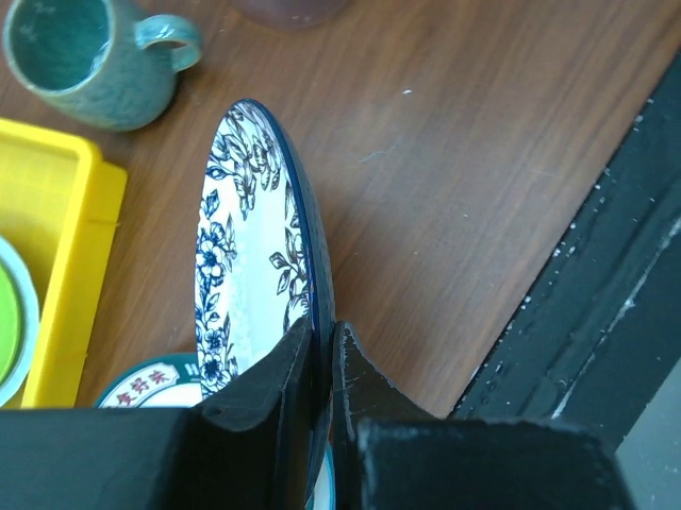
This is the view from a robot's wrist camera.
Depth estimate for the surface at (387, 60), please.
33.9 centimeters.
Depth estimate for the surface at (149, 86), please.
32.5 centimeters.
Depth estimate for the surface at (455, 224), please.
32.9 centimeters.
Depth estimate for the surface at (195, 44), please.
31.1 centimeters.
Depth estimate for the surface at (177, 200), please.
37.0 centimeters.
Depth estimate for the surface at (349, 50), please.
34.4 centimeters.
